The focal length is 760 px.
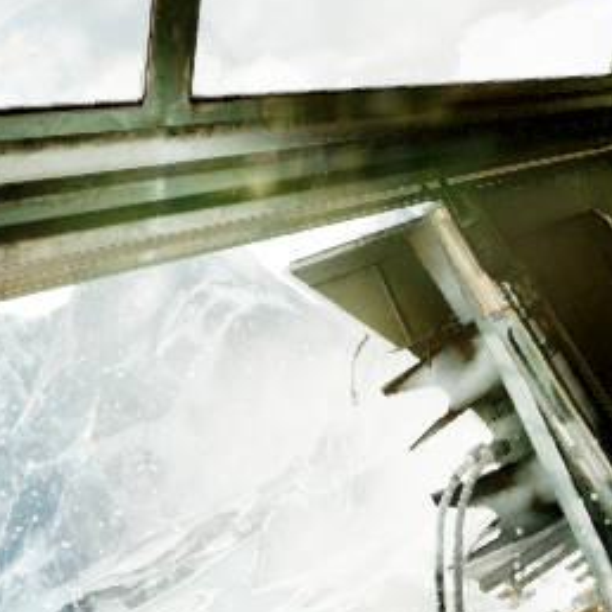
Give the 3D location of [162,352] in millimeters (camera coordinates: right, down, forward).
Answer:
(-9944, 2616, 56603)

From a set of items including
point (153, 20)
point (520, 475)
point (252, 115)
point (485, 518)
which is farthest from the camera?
point (485, 518)

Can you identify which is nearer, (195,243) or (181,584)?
(195,243)

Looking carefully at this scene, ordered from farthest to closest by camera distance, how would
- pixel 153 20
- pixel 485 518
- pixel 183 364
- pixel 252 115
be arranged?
pixel 183 364, pixel 485 518, pixel 252 115, pixel 153 20

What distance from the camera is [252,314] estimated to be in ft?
180

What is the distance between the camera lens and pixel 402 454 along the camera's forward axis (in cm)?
1921

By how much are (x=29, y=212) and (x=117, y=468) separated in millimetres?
48398

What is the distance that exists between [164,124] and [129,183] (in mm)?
244

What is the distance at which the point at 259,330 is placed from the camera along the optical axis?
2111 inches

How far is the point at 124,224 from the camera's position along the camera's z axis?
2.80 meters

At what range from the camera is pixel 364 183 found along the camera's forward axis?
359 centimetres

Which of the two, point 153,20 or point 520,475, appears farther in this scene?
point 520,475

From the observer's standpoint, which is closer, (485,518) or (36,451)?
(485,518)

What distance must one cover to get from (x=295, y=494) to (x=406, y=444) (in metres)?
2.85

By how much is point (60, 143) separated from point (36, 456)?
207 ft

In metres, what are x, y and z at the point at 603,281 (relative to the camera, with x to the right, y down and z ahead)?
(1.85, -0.17, 4.66)

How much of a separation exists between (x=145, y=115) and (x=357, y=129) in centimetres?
111

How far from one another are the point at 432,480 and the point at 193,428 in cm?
3423

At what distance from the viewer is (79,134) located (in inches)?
98.7

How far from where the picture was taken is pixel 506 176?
4.46 metres

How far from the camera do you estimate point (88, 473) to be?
4716 centimetres

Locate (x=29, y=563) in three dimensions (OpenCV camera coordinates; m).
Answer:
(-13.61, 12.10, 43.20)

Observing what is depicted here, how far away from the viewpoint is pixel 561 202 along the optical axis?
4.66 meters
